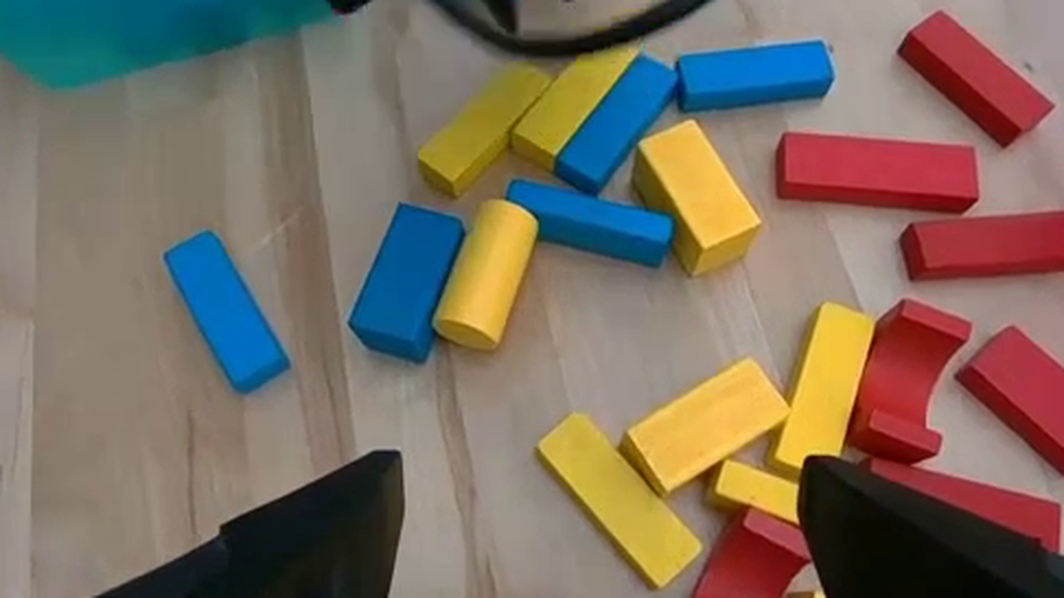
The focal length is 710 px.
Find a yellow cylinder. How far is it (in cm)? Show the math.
Pixel: (493, 255)
Edges: (461, 345), (511, 205)
Size in the image = √((511 - 461)² + (345 - 205)²) = 149 px
Real size ≈ 6.5 cm
Depth = focal length · real size / size in the image = 710 · 6.5 / 149 = 31.0 cm
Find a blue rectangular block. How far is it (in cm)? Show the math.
Pixel: (596, 226)
Edges: (523, 207), (668, 243)
Size in the image = √((668 - 523)² + (243 - 207)²) = 149 px
Real size ≈ 6.6 cm
Depth = focal length · real size / size in the image = 710 · 6.6 / 149 = 31.4 cm
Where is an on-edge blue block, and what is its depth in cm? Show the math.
Pixel: (782, 73)
Edges: (681, 83), (832, 67)
Size in the image = √((832 - 681)² + (83 - 67)²) = 152 px
Real size ≈ 7.6 cm
Depth = focal length · real size / size in the image = 710 · 7.6 / 152 = 35.5 cm
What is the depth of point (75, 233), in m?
0.345
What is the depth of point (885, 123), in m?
0.357
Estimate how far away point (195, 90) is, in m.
0.371
